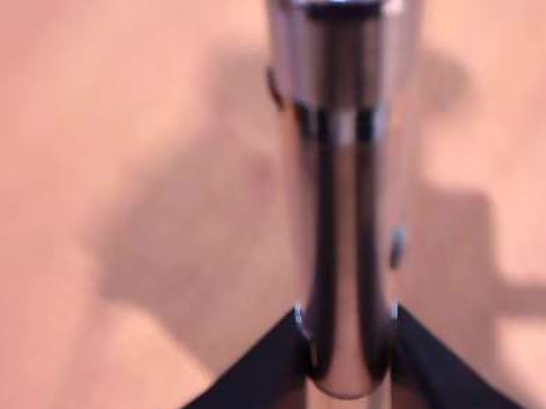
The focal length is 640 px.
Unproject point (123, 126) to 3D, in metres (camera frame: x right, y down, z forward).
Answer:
(-0.061, -0.032, 0.269)

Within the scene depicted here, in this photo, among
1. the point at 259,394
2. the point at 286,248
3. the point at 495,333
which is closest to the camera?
the point at 259,394

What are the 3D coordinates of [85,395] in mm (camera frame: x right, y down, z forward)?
(-73, 75, 263)

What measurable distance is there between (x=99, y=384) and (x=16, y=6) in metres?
0.167

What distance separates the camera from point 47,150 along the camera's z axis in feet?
0.916

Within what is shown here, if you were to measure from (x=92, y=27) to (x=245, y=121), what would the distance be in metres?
0.082

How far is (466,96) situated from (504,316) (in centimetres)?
7.9

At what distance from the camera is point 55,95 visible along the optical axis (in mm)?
281

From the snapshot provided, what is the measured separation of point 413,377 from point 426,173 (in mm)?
136

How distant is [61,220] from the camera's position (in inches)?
10.77

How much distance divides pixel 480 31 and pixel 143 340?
17.3cm

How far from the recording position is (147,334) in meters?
0.256

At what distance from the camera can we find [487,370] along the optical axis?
0.215m

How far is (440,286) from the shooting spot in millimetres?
222

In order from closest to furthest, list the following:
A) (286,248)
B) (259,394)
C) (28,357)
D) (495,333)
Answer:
(259,394) → (495,333) → (286,248) → (28,357)

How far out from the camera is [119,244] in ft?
0.866

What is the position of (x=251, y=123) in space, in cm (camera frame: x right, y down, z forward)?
(-0.8, -3.2, 25.1)

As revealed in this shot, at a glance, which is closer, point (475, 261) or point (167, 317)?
point (475, 261)

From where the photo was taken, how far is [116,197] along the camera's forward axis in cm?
26.7

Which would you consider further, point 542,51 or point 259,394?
point 542,51

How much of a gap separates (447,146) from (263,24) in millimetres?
88

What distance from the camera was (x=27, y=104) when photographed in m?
0.285

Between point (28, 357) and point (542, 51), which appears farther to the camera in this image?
point (28, 357)
